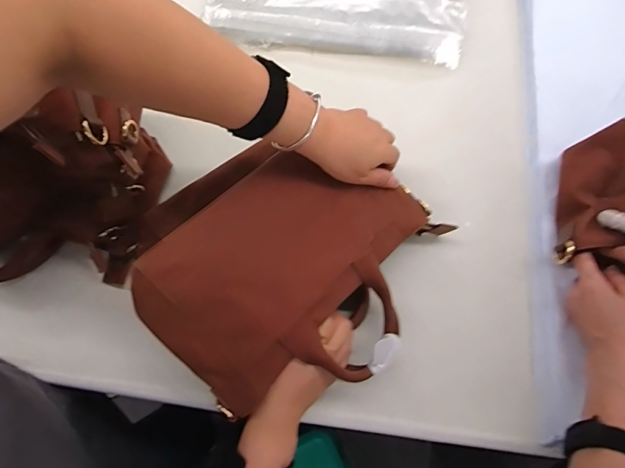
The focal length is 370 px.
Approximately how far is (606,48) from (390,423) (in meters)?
0.609

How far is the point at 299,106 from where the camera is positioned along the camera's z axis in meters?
0.325

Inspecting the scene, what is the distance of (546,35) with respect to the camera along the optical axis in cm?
55.6

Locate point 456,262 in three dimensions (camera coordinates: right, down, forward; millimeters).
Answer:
(186, 37, 476)

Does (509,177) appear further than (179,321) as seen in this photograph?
Yes

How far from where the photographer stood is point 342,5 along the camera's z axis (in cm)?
60.5

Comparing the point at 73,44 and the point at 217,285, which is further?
the point at 217,285

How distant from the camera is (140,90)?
0.865 ft

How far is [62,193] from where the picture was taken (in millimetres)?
454

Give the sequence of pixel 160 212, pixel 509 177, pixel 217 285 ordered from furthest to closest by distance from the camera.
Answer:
pixel 509 177
pixel 160 212
pixel 217 285

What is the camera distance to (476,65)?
549mm

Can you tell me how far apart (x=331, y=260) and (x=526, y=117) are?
14.66 inches

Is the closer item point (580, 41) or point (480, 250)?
point (480, 250)

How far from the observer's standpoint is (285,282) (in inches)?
13.55

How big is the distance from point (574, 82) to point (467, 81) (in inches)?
5.91

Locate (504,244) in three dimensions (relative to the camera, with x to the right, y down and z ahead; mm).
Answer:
(243, 13, 466)

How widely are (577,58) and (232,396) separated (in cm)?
65.1

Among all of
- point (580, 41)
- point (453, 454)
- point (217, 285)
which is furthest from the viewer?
point (453, 454)

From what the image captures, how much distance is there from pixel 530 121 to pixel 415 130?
0.518 feet

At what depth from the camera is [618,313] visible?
366mm

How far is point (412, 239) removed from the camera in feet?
1.545

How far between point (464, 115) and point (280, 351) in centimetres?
42.4

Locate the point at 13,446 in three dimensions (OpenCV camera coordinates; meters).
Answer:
(-0.188, 0.134, 0.240)
